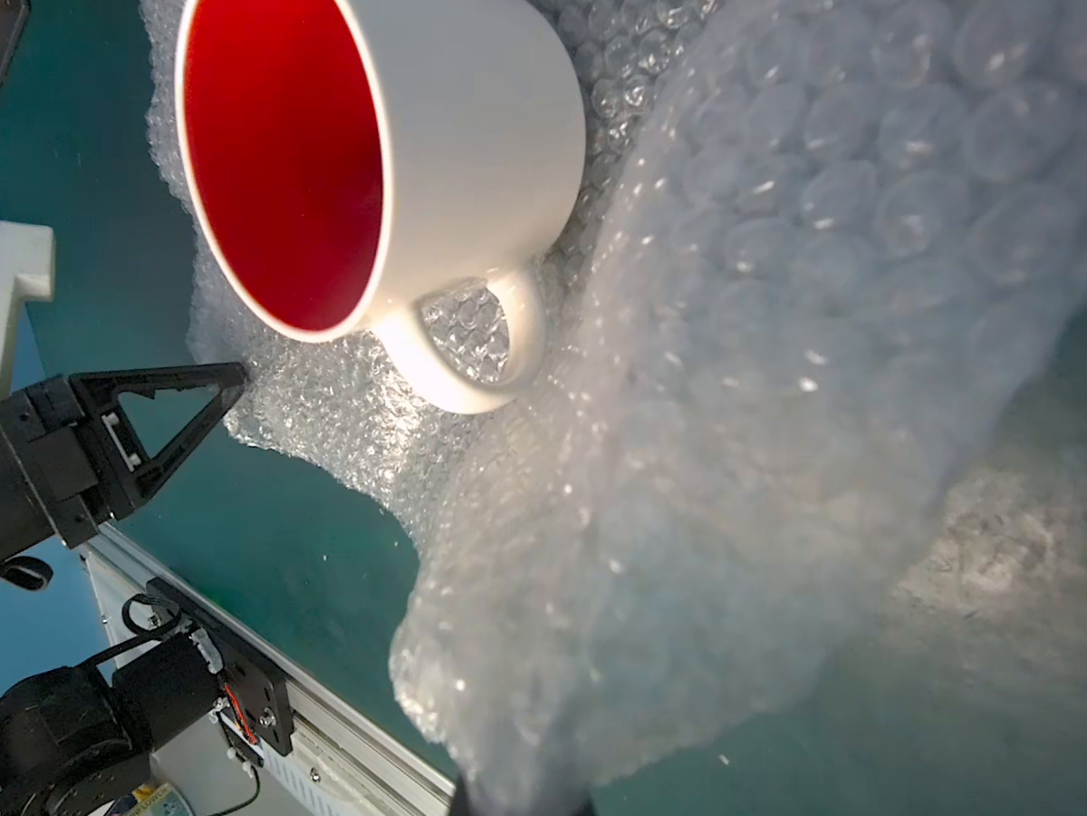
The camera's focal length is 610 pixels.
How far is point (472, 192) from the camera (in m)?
0.140
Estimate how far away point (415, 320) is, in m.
0.154
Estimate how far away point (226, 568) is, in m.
0.430
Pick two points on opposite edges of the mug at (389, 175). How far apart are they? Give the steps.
Physical size ~ 10.3 cm
Endpoints: (177, 125), (567, 218)
Size in pixels = sqrt((567 - 177)**2 + (218 - 125)**2) = 401 px
